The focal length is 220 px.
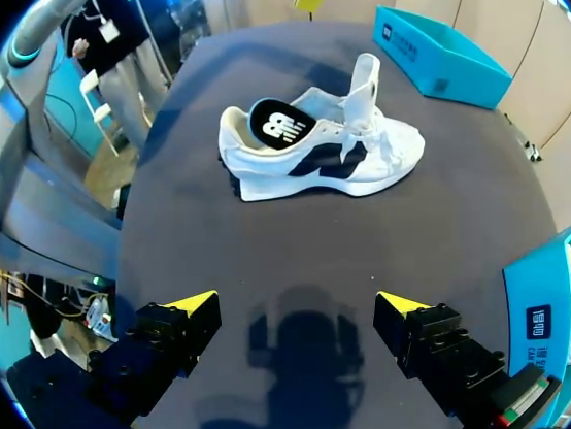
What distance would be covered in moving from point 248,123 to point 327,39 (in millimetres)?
568

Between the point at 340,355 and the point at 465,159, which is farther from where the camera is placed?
the point at 465,159

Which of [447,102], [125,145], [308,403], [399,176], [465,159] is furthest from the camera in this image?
[125,145]

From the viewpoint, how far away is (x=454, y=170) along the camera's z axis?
293mm

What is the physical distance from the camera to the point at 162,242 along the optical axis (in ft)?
0.959

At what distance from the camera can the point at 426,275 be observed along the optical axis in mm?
236

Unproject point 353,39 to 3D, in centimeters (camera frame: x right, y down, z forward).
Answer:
(21.1, -57.8, 51.7)

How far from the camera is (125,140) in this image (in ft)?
5.217

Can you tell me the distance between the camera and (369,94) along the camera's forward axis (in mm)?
166

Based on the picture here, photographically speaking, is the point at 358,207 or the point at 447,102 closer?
the point at 358,207

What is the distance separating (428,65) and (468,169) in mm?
251

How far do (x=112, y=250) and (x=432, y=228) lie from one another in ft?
2.763

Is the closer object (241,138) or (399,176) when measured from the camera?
(241,138)

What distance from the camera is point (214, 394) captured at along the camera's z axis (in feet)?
0.656

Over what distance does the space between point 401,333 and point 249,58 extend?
664 millimetres

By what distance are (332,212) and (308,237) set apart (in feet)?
0.154

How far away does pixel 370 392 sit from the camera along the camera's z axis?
185mm

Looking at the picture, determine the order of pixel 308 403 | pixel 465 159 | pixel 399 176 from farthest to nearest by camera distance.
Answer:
pixel 465 159 → pixel 399 176 → pixel 308 403

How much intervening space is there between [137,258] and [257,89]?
15.95 inches

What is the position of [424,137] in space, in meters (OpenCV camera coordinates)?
(0.255, -0.145, 0.325)

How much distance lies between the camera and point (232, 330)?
0.236 meters

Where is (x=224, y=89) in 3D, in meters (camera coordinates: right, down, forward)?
(-0.147, -0.291, 0.432)

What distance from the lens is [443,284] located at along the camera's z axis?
0.227 m
